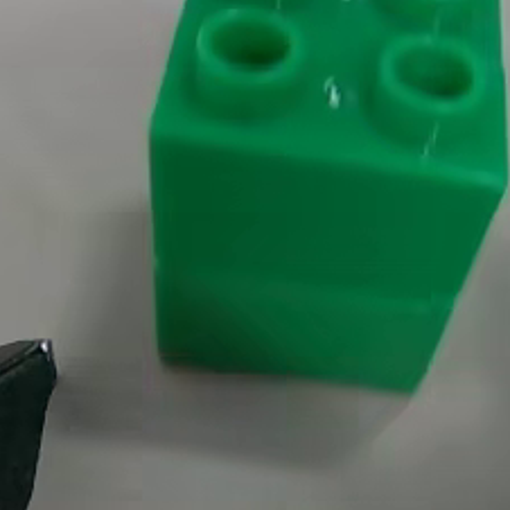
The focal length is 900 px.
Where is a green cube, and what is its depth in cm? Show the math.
Pixel: (328, 122)
Opposite edges: (160, 91), (505, 171)
Size in the image = sqrt((505 - 160)**2 + (171 - 91)**2) = 354 px
True size ~ 3.1 cm
Distance from the camera = focal length * true size / size in the image = 900 * 3.1 / 354 = 7.9 cm
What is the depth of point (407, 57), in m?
0.079
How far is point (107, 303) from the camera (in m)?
0.106
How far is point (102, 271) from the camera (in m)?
0.109
